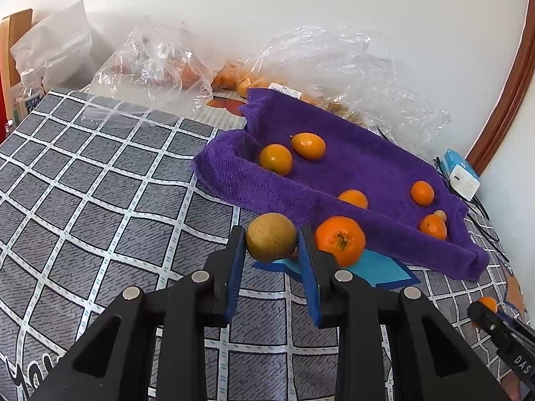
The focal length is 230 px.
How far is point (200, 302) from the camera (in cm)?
6.5
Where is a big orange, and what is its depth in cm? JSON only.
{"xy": [338, 235], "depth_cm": 16.1}
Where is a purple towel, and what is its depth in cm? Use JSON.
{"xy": [359, 159], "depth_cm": 33.0}
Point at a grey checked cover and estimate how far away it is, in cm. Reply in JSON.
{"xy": [85, 210], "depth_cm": 13.3}
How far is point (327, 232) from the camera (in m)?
0.166
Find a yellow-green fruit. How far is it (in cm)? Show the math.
Position in the image: (271, 237)
Edge pixels: (265, 213), (277, 259)
Apparent span = √((277 - 265)² + (259 - 213)²) = 48 px
Physical span ≈ 2.4 cm
Distance from the camera = focal length × physical span / apparent span = 230 × 2.4 / 48 = 11.5 cm
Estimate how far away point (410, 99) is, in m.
0.383
